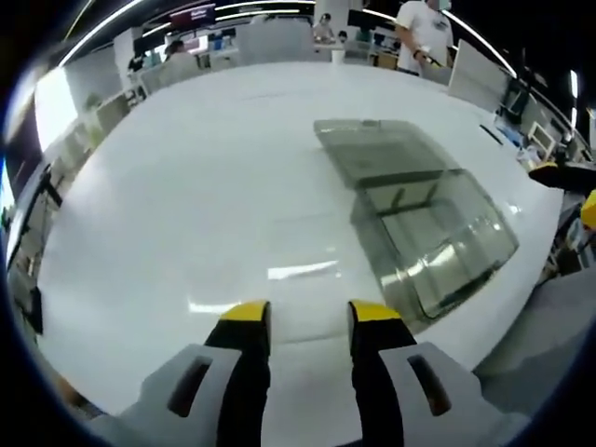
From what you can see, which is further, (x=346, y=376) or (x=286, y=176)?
(x=286, y=176)

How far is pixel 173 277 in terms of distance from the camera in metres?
0.14

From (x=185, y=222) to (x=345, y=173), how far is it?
168 millimetres

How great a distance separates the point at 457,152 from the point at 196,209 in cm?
45.2

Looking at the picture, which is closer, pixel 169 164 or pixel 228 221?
pixel 228 221

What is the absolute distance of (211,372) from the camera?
0.04 m

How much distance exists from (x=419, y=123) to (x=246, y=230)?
0.41m

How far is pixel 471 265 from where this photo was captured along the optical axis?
0.15 metres

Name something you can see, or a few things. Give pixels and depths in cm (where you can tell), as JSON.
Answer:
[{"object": "person", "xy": [424, 28]}, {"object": "clear smoky plastic box", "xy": [433, 237]}, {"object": "white table", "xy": [185, 185], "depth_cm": 21.4}]

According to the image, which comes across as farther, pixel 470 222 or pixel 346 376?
pixel 470 222

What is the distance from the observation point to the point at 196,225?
0.18m

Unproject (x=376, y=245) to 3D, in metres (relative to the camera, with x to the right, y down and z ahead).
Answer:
(0.063, 0.025, 0.170)

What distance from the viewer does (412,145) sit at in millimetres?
245

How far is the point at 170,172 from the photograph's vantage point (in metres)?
0.23

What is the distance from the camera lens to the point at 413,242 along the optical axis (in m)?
0.17

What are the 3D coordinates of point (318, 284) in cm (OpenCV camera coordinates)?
(1.0, 5.3, 15.0)

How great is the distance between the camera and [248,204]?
0.646 feet

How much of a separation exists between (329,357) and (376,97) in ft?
1.81
